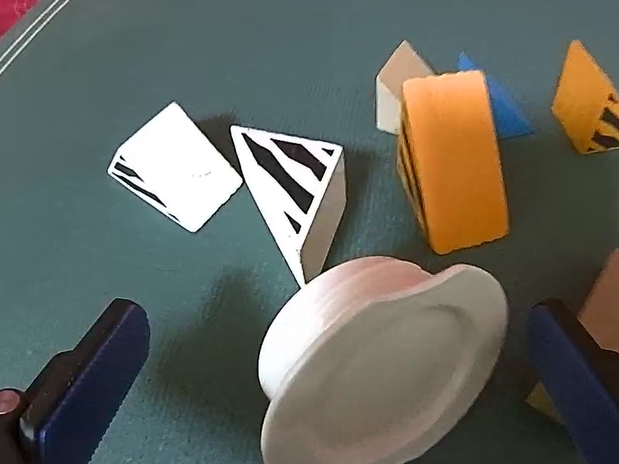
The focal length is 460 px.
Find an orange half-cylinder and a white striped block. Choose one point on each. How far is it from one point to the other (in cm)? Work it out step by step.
Orange half-cylinder: pixel (458, 163), depth ≈ 15.0 cm
White striped block: pixel (176, 166), depth ≈ 16.2 cm
Difference in the image plane ≈ 9.9 cm
Depth difference = 16.2 − 15.0 = 1.2 cm
Total distance = √(difference in the image plane² + depth difference²) = √(9.9² + 1.2²) = 10.0 cm
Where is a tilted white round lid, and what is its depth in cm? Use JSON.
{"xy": [386, 378], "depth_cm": 8.9}
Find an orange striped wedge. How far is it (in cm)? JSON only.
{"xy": [593, 111], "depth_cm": 16.5}
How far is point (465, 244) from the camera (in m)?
0.153
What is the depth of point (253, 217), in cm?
16.7
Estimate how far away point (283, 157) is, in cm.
14.5
